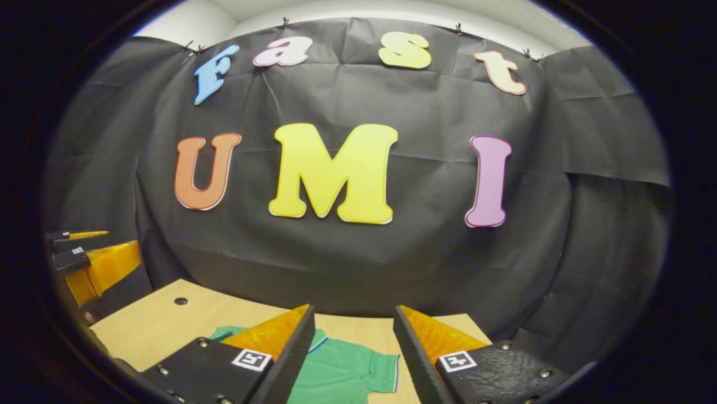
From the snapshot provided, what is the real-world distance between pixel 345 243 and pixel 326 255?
69 mm

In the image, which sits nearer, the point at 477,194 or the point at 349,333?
the point at 349,333

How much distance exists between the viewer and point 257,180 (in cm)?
57.9

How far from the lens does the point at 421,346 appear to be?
0.248 feet

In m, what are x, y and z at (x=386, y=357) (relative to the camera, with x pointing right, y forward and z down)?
(0.074, 0.389, 0.436)

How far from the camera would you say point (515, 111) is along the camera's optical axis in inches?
22.90

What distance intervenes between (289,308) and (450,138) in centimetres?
80.9

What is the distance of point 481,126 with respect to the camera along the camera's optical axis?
0.584 m

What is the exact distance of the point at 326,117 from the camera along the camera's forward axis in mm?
594

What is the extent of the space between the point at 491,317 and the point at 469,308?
0.141m

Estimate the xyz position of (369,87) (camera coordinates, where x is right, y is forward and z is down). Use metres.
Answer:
(0.038, 0.605, -0.431)

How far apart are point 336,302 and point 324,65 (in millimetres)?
919

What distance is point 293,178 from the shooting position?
0.577m

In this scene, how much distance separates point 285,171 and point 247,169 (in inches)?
5.18

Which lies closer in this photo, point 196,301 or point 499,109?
point 196,301

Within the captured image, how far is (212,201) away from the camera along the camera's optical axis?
0.574 m

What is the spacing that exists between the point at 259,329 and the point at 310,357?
440 mm

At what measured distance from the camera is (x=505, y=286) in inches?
22.29

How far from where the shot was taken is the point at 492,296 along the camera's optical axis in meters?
0.574

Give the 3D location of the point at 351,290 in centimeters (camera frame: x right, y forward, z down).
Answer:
(-2.1, 58.4, 30.2)
